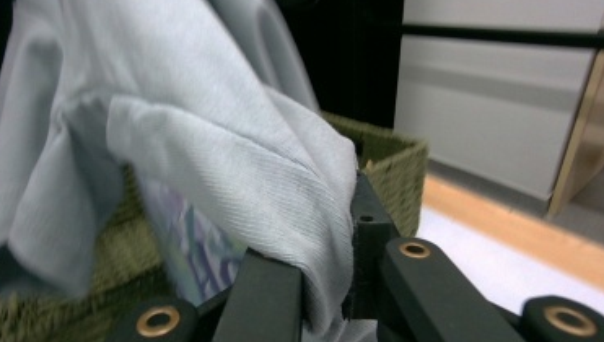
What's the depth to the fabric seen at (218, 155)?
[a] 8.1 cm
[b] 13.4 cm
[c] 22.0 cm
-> a
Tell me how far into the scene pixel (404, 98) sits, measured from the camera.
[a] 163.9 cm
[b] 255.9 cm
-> a
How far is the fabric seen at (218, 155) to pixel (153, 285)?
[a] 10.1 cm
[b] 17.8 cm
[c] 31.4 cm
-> b
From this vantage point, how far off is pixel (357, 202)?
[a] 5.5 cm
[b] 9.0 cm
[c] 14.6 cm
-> b
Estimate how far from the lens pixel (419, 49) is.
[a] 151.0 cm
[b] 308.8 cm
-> a
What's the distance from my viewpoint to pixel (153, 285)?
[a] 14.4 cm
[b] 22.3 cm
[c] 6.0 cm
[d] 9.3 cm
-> b
